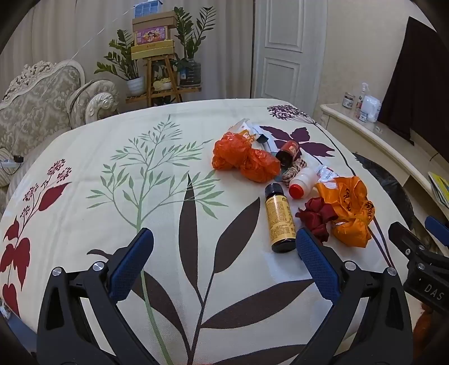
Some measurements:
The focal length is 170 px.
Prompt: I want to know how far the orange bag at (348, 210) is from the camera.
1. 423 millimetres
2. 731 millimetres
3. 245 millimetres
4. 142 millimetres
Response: 4

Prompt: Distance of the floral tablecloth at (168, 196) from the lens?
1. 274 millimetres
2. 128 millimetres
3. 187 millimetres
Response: 3

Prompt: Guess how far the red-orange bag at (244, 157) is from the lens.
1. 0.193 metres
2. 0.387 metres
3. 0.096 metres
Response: 1

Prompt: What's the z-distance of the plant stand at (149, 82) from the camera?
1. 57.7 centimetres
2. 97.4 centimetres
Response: 2

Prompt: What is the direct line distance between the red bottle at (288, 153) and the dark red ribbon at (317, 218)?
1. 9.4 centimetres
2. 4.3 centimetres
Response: 1

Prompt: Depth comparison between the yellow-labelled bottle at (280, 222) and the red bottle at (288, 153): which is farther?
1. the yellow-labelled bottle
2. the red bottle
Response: 2

